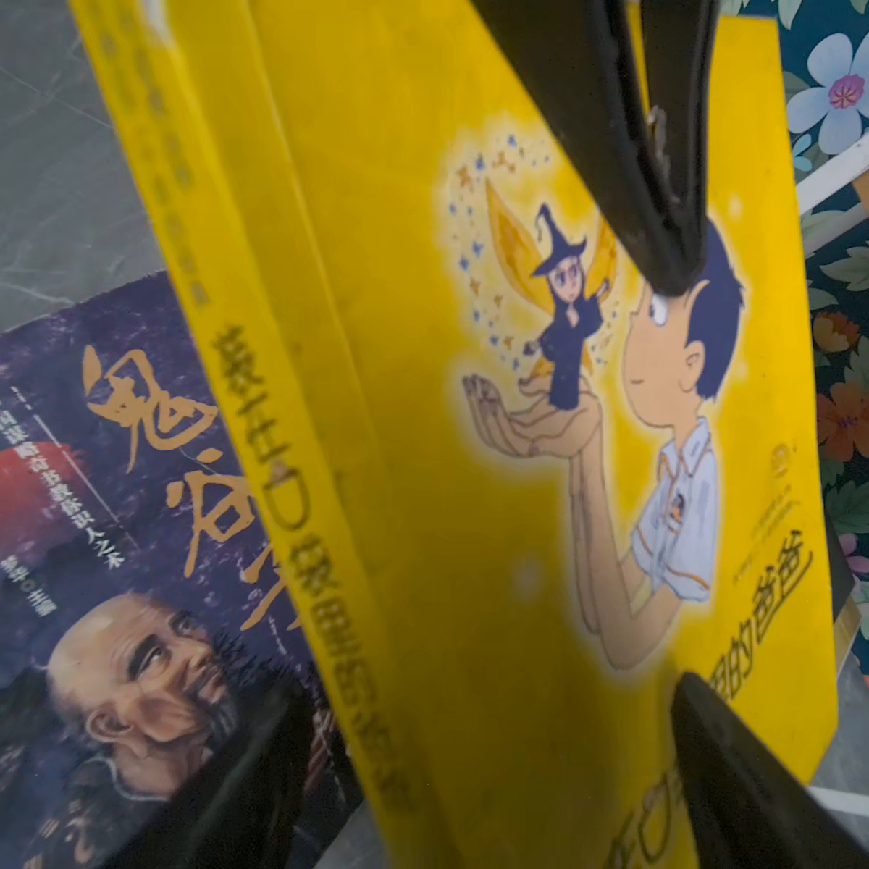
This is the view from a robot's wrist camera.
<question>If a robot mixed up left and right and fetched what it thought was the left one of the purple paperback at [28, 617] and the top yellow book at [525, 442] in this image, which would it bring, the purple paperback at [28, 617] or the top yellow book at [525, 442]?</question>
<answer>the top yellow book</answer>
<question>Swinging the camera to the right, is the purple paperback at [28, 617] lost from view earlier or later than the middle of the current shot?</question>
<answer>earlier</answer>
<question>If you rotated this photo by 180 degrees, would the purple paperback at [28, 617] be the higher of the two, compared with the top yellow book at [525, 442]?</question>
<answer>yes</answer>
<question>Suppose the purple paperback at [28, 617] were placed in the top yellow book at [525, 442]'s spot. Would it appear larger in the camera image than it does now?</question>
<answer>yes</answer>
<question>If you set aside whichever of the top yellow book at [525, 442] and the purple paperback at [28, 617] is farther from the camera, is the top yellow book at [525, 442] what remains?</question>
<answer>yes</answer>
